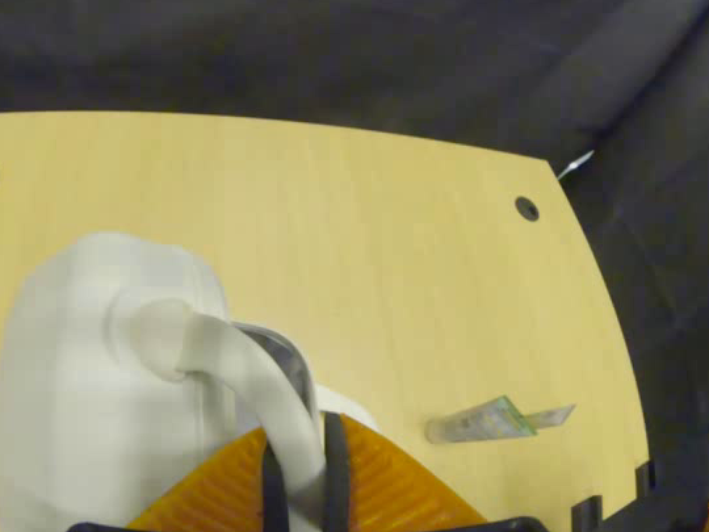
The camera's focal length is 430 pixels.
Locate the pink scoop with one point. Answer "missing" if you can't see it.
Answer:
missing
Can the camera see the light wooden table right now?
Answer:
yes
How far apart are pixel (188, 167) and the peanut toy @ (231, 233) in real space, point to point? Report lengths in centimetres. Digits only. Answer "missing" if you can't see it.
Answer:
missing
